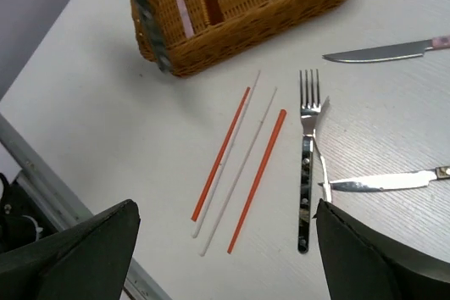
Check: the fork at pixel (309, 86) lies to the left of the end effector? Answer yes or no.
no

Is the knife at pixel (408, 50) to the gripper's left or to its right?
right

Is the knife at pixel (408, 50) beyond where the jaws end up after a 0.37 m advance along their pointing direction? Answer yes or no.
no

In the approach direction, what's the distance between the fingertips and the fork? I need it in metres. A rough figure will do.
0.26 m

